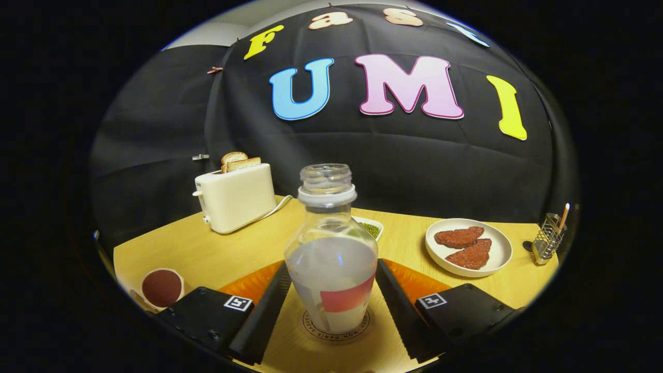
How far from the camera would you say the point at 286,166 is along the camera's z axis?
0.66 metres

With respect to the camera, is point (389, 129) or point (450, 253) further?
point (389, 129)

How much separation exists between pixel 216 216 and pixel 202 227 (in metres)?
0.16

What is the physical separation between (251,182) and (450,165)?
57.0 cm

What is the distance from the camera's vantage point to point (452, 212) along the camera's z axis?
457 millimetres

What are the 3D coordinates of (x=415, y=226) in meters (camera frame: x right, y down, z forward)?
(0.185, 0.089, 0.358)

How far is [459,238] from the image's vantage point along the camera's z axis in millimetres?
264

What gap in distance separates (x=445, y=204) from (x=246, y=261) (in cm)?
56.4

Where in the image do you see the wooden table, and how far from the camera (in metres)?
[207,254], 0.266 metres

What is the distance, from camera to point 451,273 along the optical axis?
0.19 metres

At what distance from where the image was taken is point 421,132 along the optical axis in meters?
0.43

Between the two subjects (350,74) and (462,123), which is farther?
(350,74)

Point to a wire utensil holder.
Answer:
(548,239)

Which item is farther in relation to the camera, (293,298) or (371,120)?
(371,120)

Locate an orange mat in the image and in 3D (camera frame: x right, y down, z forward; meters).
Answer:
[248,284], at (-0.062, 0.074, 0.092)

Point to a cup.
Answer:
[161,287]

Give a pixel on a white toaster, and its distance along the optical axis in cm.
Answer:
(235, 199), 36.5 cm

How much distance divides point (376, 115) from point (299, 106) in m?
0.30

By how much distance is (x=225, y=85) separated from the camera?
693 millimetres

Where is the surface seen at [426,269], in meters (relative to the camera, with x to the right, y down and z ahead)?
(0.144, 0.139, 0.217)

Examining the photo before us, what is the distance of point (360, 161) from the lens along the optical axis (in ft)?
1.76

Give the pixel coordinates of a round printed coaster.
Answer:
(312, 327)

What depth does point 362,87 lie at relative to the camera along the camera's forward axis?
17.75 inches
